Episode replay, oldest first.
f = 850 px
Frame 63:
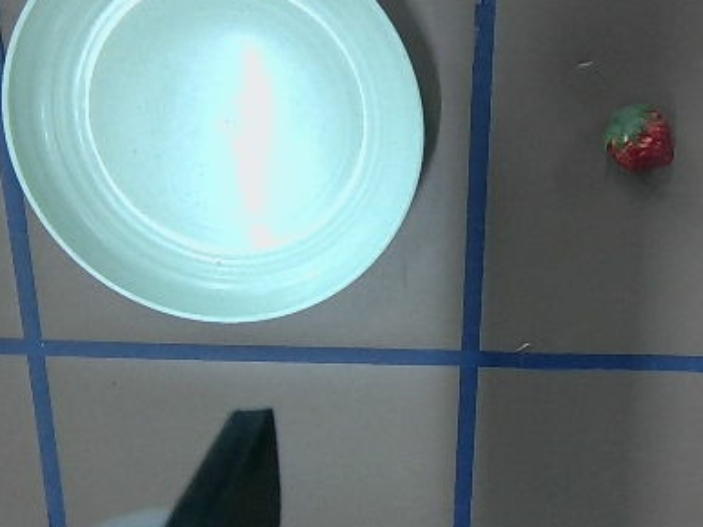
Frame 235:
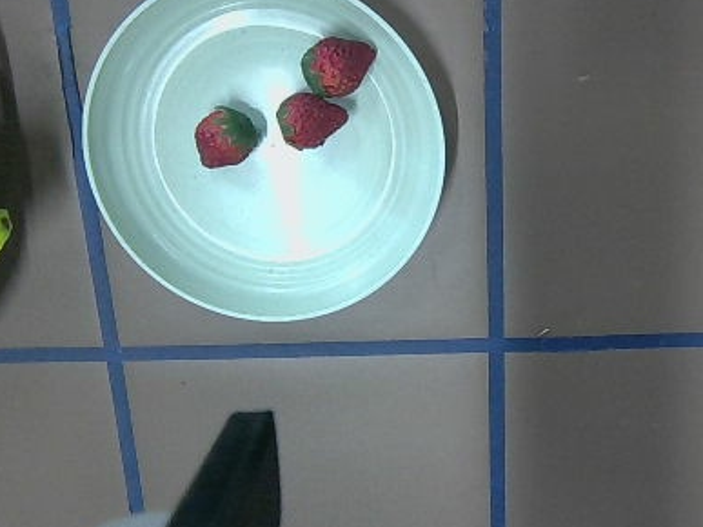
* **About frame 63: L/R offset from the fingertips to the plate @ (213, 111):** 145 mm to the left
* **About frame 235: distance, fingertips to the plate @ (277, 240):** 366 mm
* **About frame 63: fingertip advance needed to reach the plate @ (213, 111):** 272 mm
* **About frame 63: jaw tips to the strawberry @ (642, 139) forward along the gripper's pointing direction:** 261 mm
